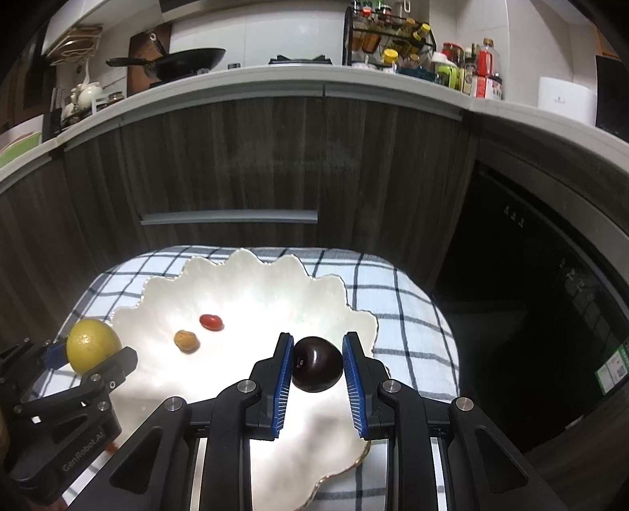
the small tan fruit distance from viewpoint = 235 mm.
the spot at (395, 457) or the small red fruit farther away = The small red fruit.
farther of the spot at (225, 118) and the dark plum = The spot at (225, 118).
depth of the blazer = No blazer in view.
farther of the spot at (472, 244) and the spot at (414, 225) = The spot at (414, 225).
